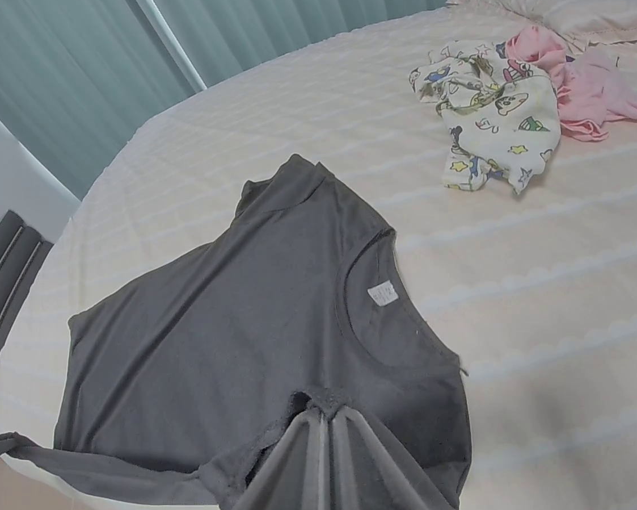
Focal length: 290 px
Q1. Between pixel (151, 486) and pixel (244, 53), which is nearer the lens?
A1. Pixel (151, 486)

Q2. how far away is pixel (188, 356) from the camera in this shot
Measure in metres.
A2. About 0.344 m

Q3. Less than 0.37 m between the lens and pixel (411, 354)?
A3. Yes

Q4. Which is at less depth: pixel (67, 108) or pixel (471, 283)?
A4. Pixel (471, 283)

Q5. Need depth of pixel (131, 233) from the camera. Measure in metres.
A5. About 0.607 m

